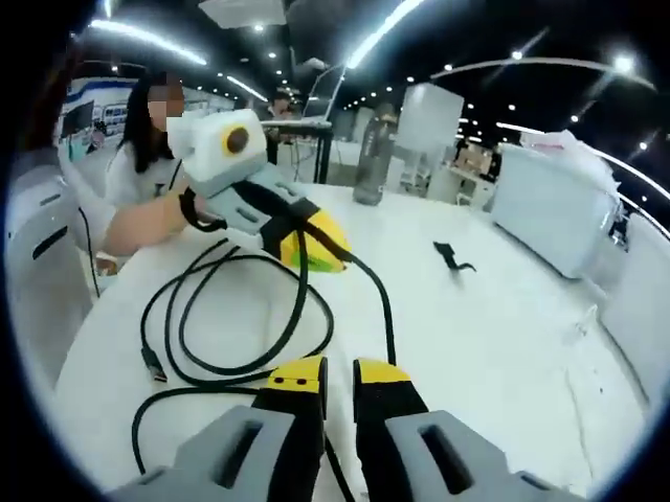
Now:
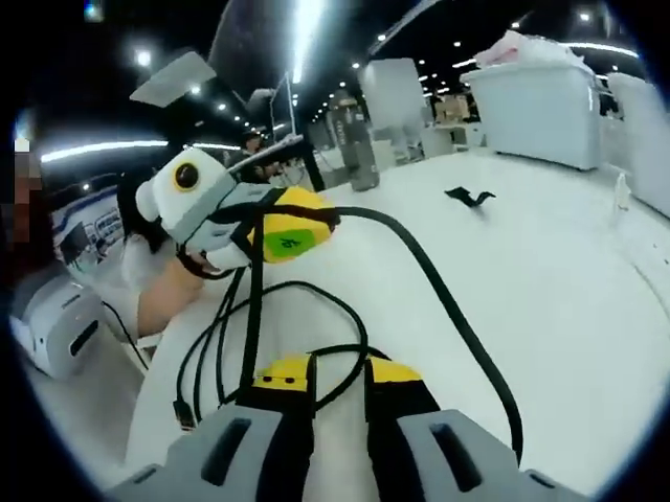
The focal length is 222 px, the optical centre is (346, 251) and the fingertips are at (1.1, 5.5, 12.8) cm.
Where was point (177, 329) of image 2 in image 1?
[143, 262]
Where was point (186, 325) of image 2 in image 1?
[154, 261]
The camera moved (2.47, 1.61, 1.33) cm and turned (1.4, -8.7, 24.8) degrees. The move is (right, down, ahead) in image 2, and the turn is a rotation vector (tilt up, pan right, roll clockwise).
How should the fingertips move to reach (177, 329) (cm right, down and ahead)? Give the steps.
In image 1: (143, 262)
Lens distortion: too large to triangulate
Depth by eye ≈ 22.1 cm
Right of the camera ≈ -22.8 cm
Down from the camera ≈ 10.6 cm
From the fingertips = (right, down, depth) - fingertips = (-22.8, 10.6, 22.1) - (1.1, 5.5, 12.8) = (-23.9, 5.1, 9.3) cm
Between the fingers? no
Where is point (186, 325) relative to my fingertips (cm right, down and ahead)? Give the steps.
In image 1: (154, 261)
Lens distortion: too large to triangulate
Depth by eye ≈ 22.4 cm
Right of the camera ≈ -21.0 cm
Down from the camera ≈ 9.8 cm
From the fingertips = (right, down, depth) - fingertips = (-21.0, 9.8, 22.4) - (1.1, 5.5, 12.8) = (-22.1, 4.3, 9.6) cm
Between the fingers? no
